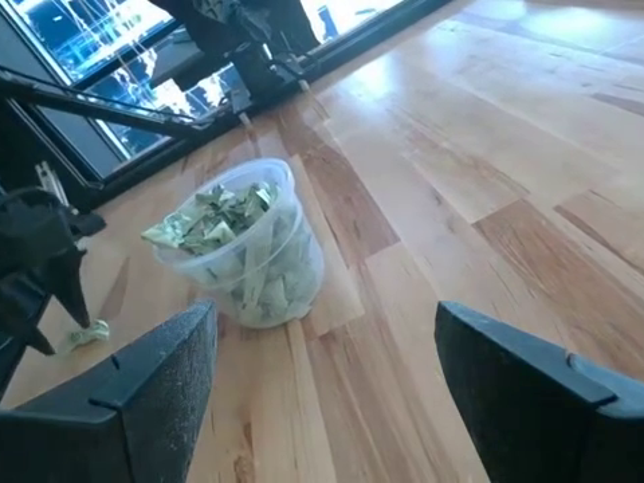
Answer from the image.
Of the surface at (81, 67) and the surface at (381, 216), the one nearer the lens is the surface at (381, 216).
Of the surface at (173, 227) and the surface at (568, 435), the one nearer the lens is the surface at (568, 435).
Of the surface at (290, 215) and the surface at (137, 118), the one nearer the lens is the surface at (290, 215).
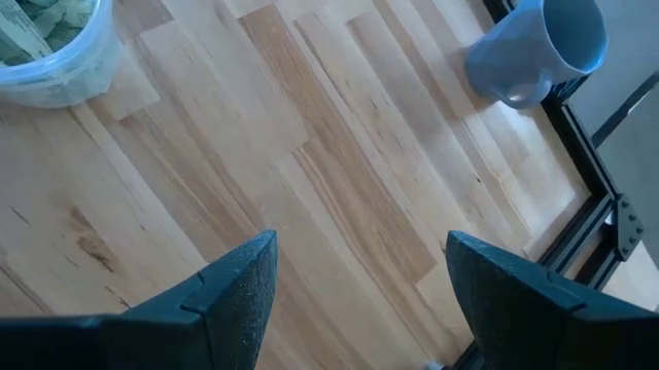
Of the surface at (389, 246) and the surface at (172, 34), the one nearer the lens is the surface at (172, 34).
Of the surface at (141, 114) and the surface at (284, 43), the one nearer the lens is the surface at (141, 114).
Of the surface at (72, 308) and the surface at (474, 88), the one nearer the lens is the surface at (72, 308).
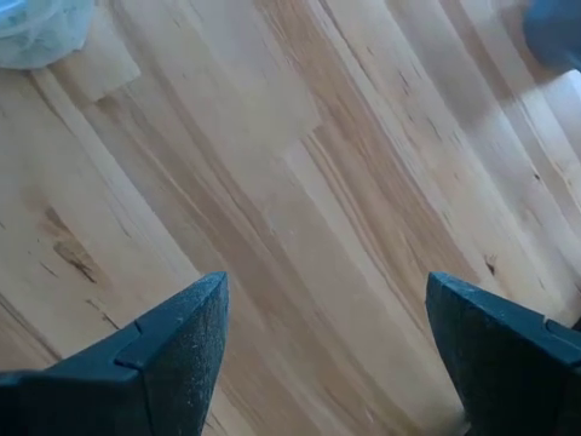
Of the surface at (461, 135) and the surface at (35, 363), the one nearer the lens is the surface at (35, 363).
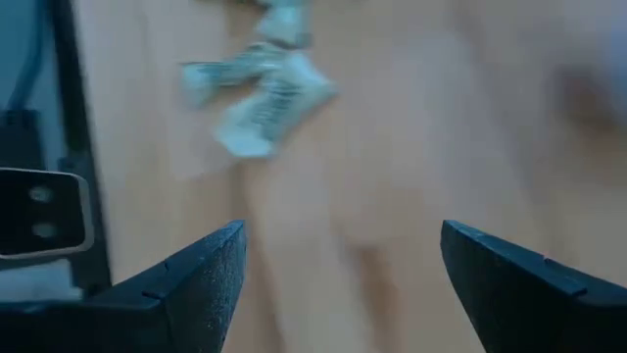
Of the surface at (522, 30) and the surface at (552, 337), the one nearer the lens is the surface at (552, 337).
